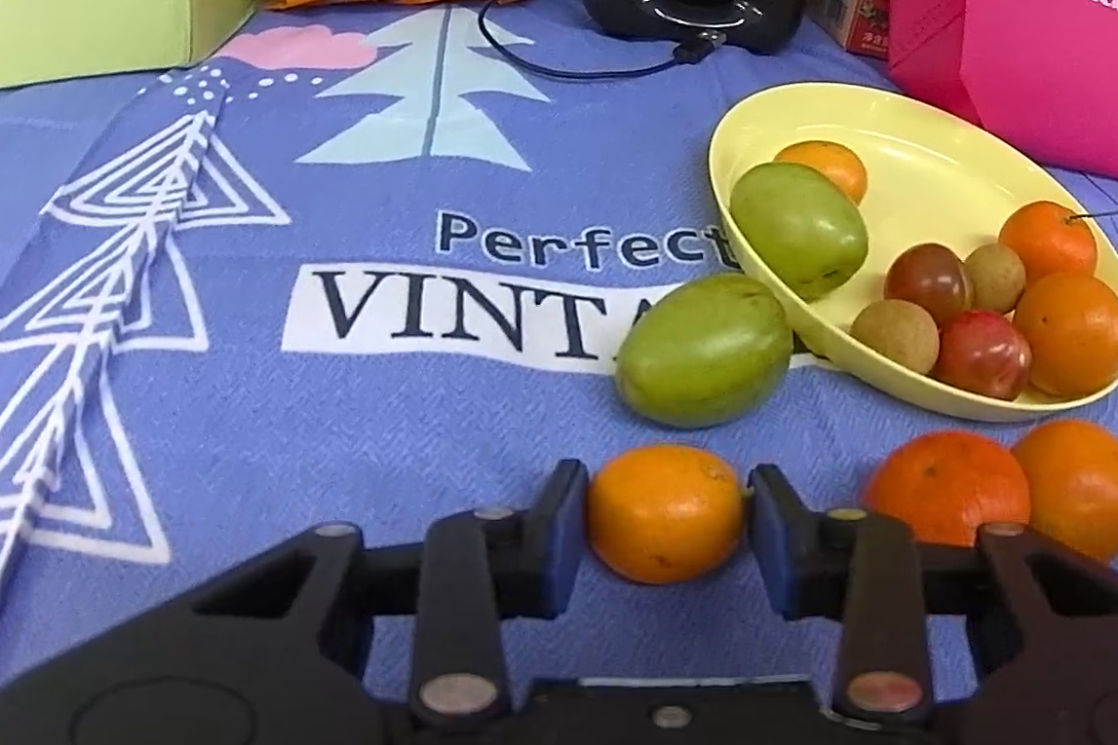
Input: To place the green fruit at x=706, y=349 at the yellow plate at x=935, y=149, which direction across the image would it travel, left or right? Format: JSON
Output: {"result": "right"}
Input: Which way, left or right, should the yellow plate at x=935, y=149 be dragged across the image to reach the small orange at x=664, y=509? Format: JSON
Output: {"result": "left"}
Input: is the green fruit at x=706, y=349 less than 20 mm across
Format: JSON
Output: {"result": false}
